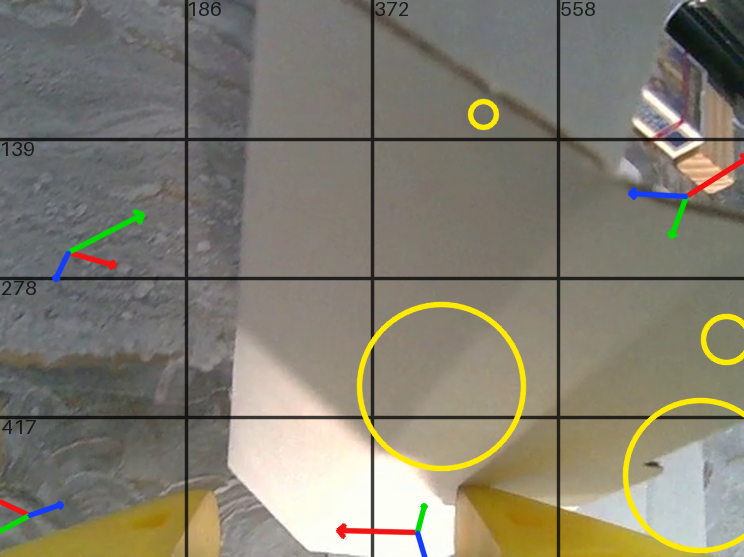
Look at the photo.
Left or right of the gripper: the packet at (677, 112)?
right
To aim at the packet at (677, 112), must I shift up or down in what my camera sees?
up
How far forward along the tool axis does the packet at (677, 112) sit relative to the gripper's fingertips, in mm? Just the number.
255
